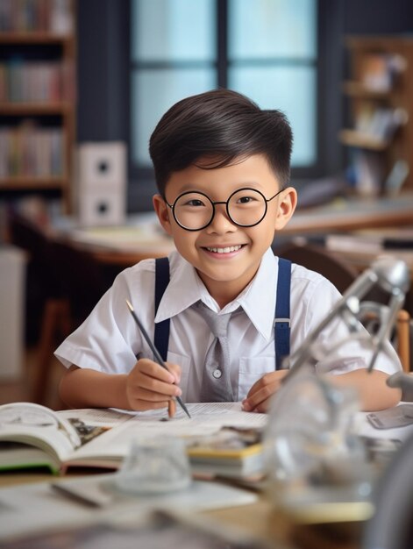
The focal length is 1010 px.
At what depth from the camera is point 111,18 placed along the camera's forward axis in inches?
271

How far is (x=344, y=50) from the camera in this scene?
25.1ft

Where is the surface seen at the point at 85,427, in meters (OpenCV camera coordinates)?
(-0.15, 0.19, 1.23)

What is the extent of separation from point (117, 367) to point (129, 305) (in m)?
0.31

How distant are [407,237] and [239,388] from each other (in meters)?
1.93

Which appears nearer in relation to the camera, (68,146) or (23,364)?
(23,364)

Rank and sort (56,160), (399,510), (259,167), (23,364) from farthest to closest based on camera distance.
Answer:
(56,160) → (23,364) → (259,167) → (399,510)

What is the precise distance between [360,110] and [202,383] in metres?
6.33

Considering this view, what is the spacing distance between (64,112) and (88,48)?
781 millimetres

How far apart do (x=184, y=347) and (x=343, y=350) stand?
1.15ft

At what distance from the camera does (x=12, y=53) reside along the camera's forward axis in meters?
6.17

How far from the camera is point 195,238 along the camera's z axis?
142cm

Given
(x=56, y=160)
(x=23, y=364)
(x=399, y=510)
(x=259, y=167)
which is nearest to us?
(x=399, y=510)

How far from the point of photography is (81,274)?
11.8 ft

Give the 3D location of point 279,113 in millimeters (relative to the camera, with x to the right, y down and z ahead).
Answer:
(110, -243, 1521)

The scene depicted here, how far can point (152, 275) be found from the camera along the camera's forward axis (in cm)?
161

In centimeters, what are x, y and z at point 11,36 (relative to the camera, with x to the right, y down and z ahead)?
(-114, -139, 591)

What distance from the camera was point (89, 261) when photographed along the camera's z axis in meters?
3.51

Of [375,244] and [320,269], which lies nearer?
[320,269]

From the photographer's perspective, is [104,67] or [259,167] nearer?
[259,167]

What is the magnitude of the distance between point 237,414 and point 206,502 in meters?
0.37

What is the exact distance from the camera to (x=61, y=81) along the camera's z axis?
19.9 ft

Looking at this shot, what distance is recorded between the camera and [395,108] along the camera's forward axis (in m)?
7.18
